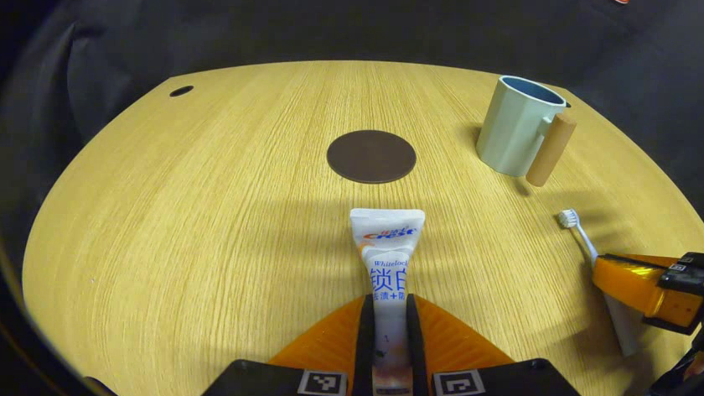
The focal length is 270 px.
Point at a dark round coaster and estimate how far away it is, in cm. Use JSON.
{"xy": [370, 156], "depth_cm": 27.0}
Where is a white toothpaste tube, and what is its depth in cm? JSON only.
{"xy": [387, 247], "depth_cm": 15.3}
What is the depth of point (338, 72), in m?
0.45
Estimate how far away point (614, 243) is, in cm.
20.8
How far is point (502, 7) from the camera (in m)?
0.40
